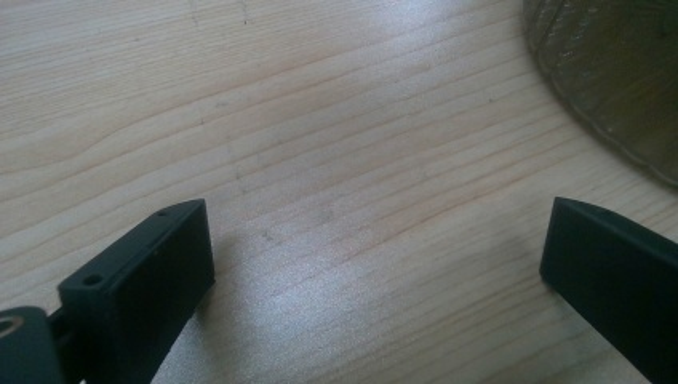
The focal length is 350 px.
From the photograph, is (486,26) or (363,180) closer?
(363,180)

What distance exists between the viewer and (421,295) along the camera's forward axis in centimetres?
10.2

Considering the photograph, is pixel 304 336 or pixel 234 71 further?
pixel 234 71

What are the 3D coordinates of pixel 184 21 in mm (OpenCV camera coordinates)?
(-65, -72, 145)

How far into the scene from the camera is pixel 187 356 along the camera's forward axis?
9.5 cm

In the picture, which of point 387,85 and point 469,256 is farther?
point 387,85

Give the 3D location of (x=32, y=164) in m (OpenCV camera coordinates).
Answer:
(-0.105, -0.010, 0.118)

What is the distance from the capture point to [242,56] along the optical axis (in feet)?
0.450

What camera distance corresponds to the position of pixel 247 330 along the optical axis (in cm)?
9.8

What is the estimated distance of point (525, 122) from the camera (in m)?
0.126

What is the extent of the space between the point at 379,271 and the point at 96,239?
0.291 feet

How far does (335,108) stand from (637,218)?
108 mm

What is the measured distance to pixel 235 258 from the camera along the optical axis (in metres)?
0.106

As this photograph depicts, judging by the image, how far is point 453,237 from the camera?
10.9 centimetres

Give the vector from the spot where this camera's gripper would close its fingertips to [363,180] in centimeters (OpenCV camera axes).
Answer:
(-0.1, -1.2, 0.3)

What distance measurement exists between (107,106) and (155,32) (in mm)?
39

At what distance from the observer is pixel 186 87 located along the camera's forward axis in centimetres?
13.1

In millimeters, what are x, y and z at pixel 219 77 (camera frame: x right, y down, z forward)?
(-46, -44, 133)

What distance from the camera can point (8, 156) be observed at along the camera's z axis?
11.9 centimetres

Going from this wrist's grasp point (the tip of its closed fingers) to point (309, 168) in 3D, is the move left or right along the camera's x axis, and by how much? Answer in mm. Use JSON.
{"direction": "left", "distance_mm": 20}

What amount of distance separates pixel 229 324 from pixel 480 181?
0.298 ft

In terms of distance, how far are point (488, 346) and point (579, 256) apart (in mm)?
36

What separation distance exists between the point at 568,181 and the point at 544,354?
0.057 meters

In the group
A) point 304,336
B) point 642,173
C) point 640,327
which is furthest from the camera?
point 642,173

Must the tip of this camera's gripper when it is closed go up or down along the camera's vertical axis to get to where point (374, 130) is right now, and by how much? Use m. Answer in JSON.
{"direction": "up", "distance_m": 0.030}

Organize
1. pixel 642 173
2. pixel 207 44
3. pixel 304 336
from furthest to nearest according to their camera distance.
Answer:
pixel 207 44
pixel 642 173
pixel 304 336

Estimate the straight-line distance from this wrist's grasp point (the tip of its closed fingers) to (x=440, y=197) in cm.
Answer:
2.4
